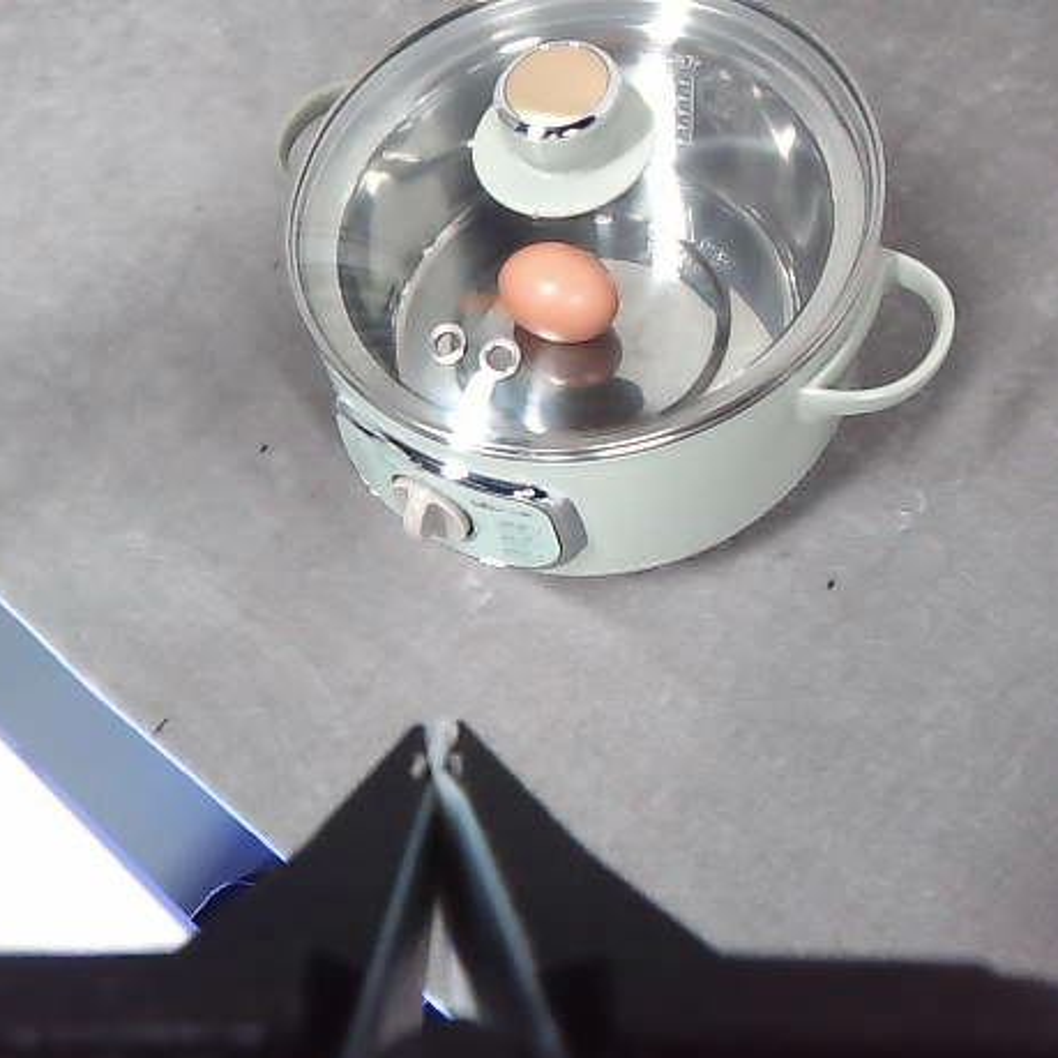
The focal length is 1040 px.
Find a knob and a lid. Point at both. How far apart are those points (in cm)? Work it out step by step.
Knob: pixel (429, 517), depth ≈ 43.7 cm
Lid: pixel (706, 150), depth ≈ 47.7 cm
Difference across the image ≈ 21.1 cm
Depth difference = 47.7 − 43.7 = 4.0 cm
Straight-line distance = √(difference across the image² + depth difference²) = √(21.1² + 4.0²) = 21.5 cm
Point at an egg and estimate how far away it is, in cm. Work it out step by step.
Position in the image: (556, 289)
Edges: (501, 292), (616, 292)
Apparent size = 616 − 501 = 115 px
True size ≈ 5.3 cm
Depth = focal length × true size ÷ apparent size = 1040 × 5.3 ÷ 115 = 47.9 cm
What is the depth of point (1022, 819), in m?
0.43
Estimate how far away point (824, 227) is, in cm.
41.7
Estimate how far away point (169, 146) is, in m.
0.68
